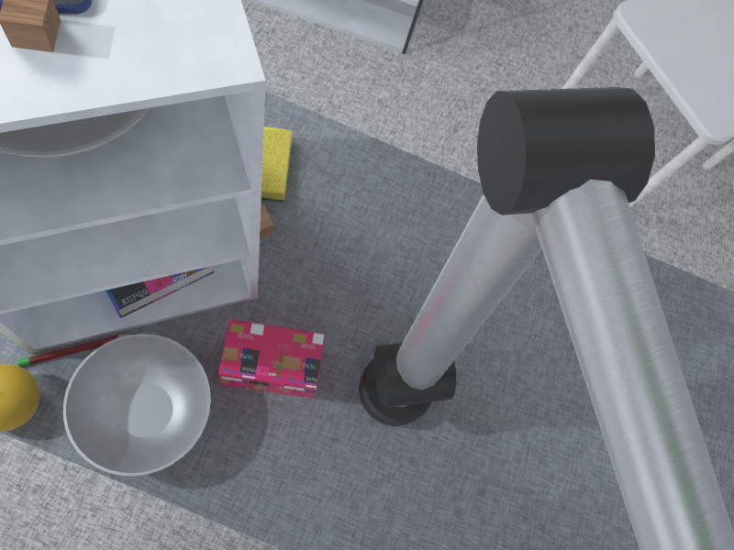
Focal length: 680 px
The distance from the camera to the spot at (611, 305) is 37.3 centimetres.
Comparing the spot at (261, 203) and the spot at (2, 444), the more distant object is the spot at (2, 444).
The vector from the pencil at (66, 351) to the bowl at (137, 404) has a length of 10.7 centimetres.
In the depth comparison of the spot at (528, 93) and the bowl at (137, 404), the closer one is the spot at (528, 93).
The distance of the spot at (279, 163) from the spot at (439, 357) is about 41.0 centimetres.
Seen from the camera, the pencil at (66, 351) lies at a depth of 81.3 centimetres.
